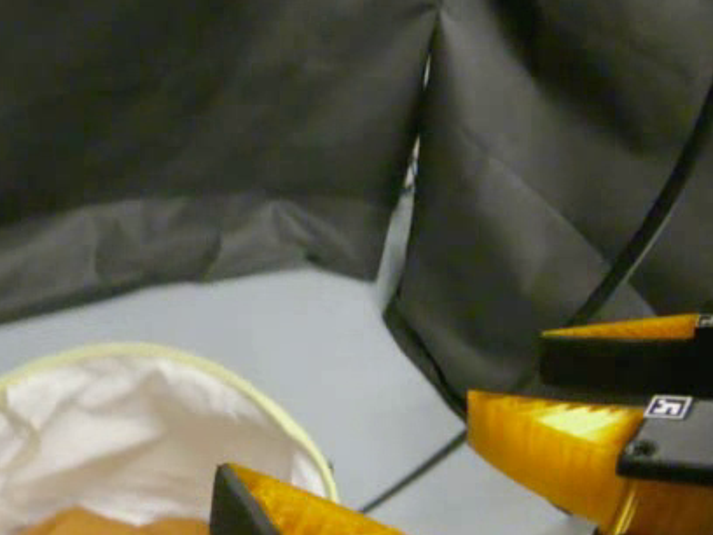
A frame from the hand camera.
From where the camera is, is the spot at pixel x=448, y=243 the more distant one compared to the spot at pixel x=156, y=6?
yes
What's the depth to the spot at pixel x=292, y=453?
around 454 millimeters
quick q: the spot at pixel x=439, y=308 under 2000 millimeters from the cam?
yes
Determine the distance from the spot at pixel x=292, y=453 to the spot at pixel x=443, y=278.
around 681 millimeters
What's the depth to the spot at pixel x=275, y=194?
around 1111 millimeters
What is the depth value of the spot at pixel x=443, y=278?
around 1083 millimeters
